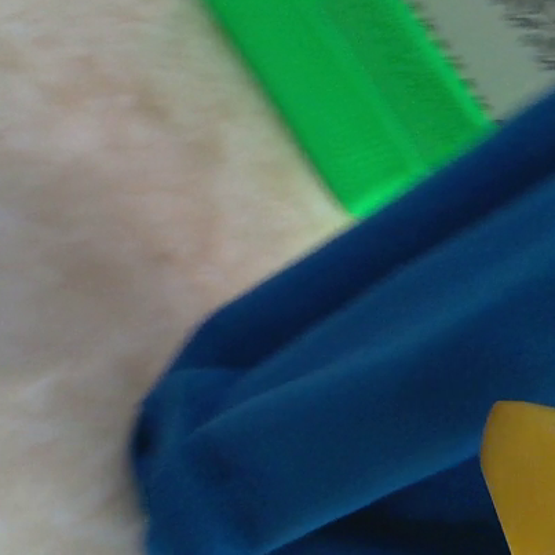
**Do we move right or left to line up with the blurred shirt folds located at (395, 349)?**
right

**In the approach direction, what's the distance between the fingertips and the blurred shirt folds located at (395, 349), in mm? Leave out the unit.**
34

